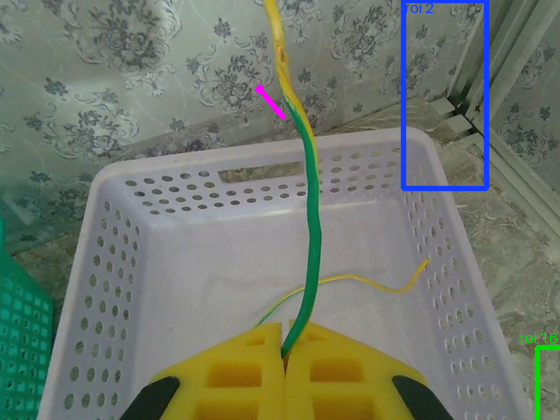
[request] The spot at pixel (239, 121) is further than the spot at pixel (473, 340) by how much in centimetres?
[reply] Looks like 10.0 cm.
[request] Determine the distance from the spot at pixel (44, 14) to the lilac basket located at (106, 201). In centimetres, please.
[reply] approx 12.5 cm
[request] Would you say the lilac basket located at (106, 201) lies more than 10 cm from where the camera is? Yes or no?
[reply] Yes
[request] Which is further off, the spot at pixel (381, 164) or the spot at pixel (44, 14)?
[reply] It would be the spot at pixel (381, 164).
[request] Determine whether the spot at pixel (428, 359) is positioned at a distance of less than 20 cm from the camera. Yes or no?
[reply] No
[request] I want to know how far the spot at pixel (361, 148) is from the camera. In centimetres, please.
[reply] Somewhere near 25.4 cm.
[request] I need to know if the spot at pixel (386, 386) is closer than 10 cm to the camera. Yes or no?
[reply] Yes
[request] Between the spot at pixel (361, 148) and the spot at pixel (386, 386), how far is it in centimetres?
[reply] I get 21.3 cm.
